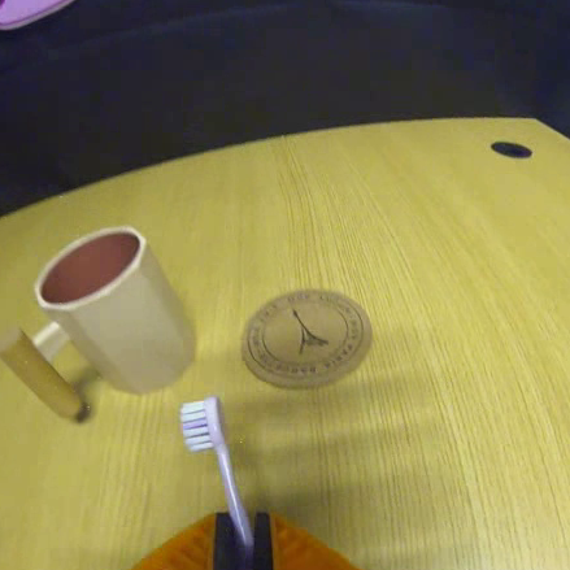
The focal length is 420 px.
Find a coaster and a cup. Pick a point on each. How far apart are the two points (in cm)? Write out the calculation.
Coaster: pixel (308, 334), depth ≈ 28.2 cm
Cup: pixel (105, 295), depth ≈ 21.2 cm
Difference across the image ≈ 12.1 cm
Depth difference = 28.2 - 21.2 = 7.0 cm
Total distance = √(difference across the image² + depth difference²) = √(12.1² + 7.0²) = 14.0 cm
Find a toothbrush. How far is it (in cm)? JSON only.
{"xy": [199, 412], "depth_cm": 17.2}
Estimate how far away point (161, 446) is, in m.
0.256
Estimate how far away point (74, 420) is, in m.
0.289
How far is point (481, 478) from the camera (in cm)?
18.0
